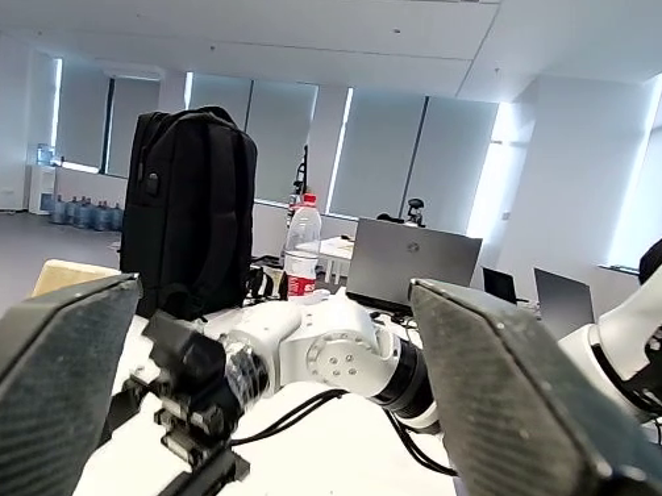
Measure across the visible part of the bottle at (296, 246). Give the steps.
Physical size ≈ 7.7 cm
Opposite edges: (285, 245), (318, 248)
Size in the image = √((318 - 285)² + (248 - 245)²) = 33 px
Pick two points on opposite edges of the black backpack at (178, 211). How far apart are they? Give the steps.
Physical size ≈ 25.0 cm
Opposite edges: (125, 208), (250, 216)
Size in the image = √((250 - 125)² + (216 - 208)²) = 125 px
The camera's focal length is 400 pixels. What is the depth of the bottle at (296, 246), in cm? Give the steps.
Distance from the camera = focal length · physical size / size in the image = 400 · 7.7 / 33 = 93.3 cm
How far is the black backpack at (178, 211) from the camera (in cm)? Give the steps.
Distance from the camera = focal length · physical size / size in the image = 400 · 25.0 / 125 = 80.0 cm
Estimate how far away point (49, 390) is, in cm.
6.4
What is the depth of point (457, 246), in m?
1.089
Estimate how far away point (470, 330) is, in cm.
7.1
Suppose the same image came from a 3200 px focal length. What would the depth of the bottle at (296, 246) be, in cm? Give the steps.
Distance from the camera = focal length · physical size / size in the image = 3200 · 7.7 / 33 = 746.7 cm
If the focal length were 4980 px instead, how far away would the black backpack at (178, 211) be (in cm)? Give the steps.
Distance from the camera = focal length · physical size / size in the image = 4980 · 25.0 / 125 = 996.0 cm
